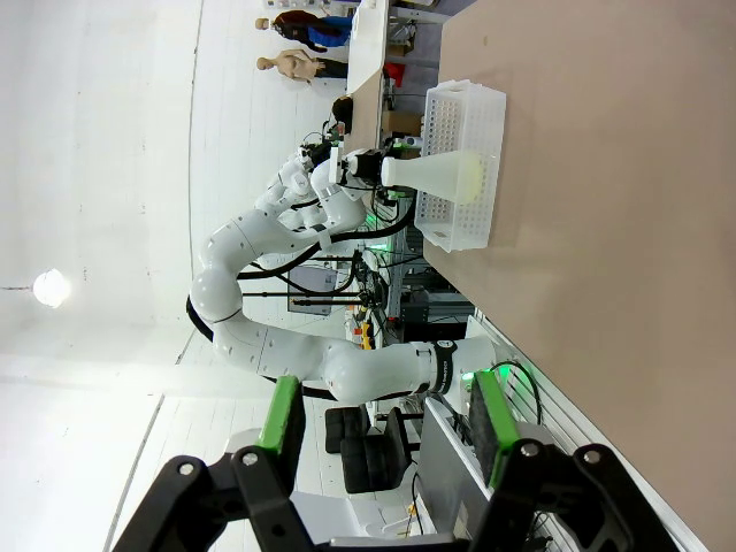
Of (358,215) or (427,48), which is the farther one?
(427,48)

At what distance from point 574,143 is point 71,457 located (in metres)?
3.757

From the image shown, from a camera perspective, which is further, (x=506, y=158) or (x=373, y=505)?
(x=373, y=505)

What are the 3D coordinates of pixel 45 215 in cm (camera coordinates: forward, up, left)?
(360.4, 75.4, 363.3)

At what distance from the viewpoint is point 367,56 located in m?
1.788

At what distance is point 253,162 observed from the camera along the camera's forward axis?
13.418ft

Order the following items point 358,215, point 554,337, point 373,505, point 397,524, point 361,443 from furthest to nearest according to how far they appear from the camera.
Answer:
1. point 361,443
2. point 373,505
3. point 397,524
4. point 358,215
5. point 554,337

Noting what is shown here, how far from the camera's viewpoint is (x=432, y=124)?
2.604 feet

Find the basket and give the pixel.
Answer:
(481, 137)

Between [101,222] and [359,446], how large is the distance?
11.540 ft

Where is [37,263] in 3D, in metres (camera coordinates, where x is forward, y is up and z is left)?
(3.716, 0.222, 3.852)

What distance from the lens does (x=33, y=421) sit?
2.754 m

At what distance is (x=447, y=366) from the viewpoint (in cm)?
88.9

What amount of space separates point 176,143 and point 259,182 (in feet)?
3.234

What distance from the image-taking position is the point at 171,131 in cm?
374.6

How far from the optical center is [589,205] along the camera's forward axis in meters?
0.439

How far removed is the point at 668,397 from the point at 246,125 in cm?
429.9

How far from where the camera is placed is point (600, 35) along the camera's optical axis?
377mm
